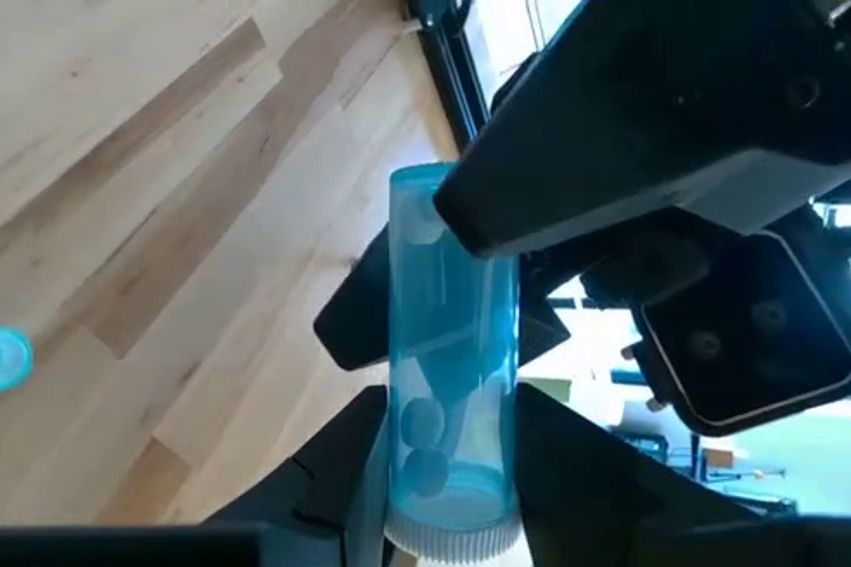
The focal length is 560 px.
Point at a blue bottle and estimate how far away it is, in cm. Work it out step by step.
Position in the image: (452, 521)
Edges: (391, 363), (516, 363)
Size in the image = 516 - 391 = 125 px
Physical size ≈ 2.1 cm
Depth = focal length * physical size / size in the image = 560 * 2.1 / 125 = 9.4 cm
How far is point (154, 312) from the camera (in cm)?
32.0
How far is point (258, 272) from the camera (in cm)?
39.1
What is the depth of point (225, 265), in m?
0.366
